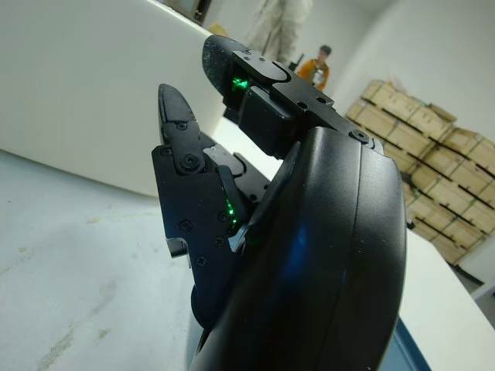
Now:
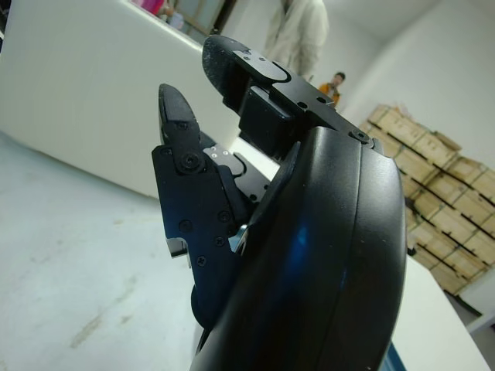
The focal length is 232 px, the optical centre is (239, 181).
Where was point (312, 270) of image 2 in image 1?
on the gripper
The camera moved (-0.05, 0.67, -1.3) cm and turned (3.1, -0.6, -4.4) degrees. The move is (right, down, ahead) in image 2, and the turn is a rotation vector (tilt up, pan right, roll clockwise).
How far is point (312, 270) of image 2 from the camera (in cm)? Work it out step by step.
Match in image 1: it moves with the camera, so can't triangulate
Depth ≈ 4.7 cm
